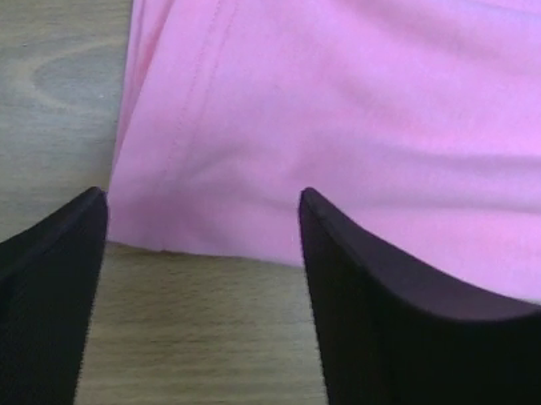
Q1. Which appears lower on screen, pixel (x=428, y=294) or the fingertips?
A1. pixel (x=428, y=294)

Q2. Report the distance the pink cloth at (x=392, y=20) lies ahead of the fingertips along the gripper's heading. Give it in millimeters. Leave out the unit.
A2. 82

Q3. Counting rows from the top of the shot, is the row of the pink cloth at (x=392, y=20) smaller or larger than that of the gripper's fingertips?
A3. smaller

